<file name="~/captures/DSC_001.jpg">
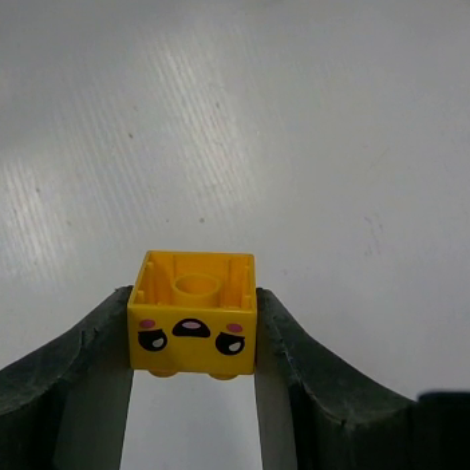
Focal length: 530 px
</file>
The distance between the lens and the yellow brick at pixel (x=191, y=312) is 0.13 metres.
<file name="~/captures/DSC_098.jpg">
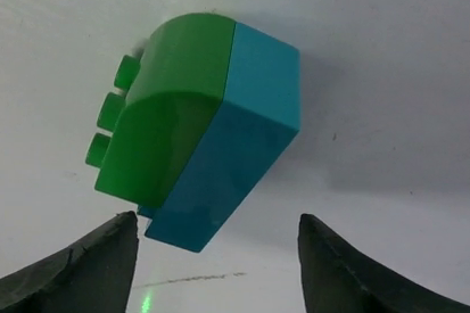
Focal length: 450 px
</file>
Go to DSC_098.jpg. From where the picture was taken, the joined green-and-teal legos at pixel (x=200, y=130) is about 0.10 metres away.
